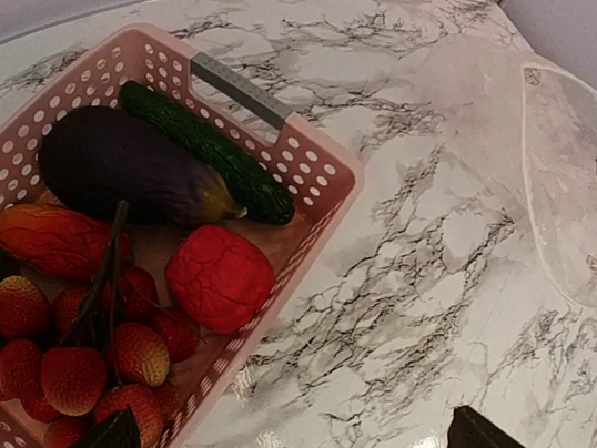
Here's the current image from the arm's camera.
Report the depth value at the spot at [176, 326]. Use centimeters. 21.5 cm.
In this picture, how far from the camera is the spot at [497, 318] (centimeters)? 31.8 cm.
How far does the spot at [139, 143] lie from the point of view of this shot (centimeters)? 21.9 cm.
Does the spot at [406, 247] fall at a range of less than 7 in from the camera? No.
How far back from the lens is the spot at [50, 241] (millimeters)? 202 mm.
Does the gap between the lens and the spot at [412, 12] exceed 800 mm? No.
